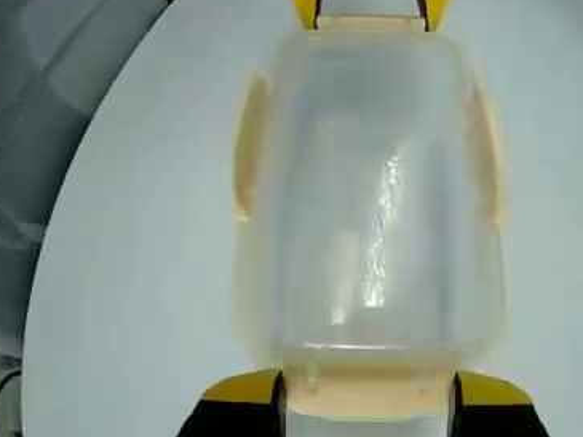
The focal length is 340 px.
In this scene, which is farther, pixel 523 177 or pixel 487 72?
pixel 487 72

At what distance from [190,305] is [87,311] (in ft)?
0.308

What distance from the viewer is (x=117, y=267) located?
228 mm

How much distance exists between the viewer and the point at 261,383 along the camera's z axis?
98 millimetres

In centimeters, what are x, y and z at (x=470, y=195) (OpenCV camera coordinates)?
(12.1, -1.6, 20.7)

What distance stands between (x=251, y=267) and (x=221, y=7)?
302 mm

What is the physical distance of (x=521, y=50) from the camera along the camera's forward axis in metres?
0.265

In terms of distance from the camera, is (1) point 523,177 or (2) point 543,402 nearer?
(2) point 543,402

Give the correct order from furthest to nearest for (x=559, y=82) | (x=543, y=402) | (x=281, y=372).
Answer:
(x=559, y=82)
(x=543, y=402)
(x=281, y=372)

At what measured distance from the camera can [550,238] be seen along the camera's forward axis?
0.194 m

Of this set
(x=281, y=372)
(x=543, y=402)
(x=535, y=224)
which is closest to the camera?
(x=281, y=372)

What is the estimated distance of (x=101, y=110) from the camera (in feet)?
0.953

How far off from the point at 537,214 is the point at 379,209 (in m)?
0.130

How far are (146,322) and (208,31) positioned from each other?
0.937ft

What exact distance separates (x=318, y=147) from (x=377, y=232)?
7.5cm

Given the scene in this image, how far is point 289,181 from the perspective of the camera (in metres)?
0.220

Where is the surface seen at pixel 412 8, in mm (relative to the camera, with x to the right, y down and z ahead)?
(121, -230, 296)

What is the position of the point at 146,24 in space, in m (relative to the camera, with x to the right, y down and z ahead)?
(-0.194, -0.234, 0.343)

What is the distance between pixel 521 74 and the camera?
0.827 feet

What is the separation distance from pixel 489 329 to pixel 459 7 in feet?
1.134

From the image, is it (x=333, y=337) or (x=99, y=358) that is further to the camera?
(x=99, y=358)

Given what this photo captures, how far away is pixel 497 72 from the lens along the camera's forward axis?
0.834 feet

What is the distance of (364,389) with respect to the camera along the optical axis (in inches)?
4.26
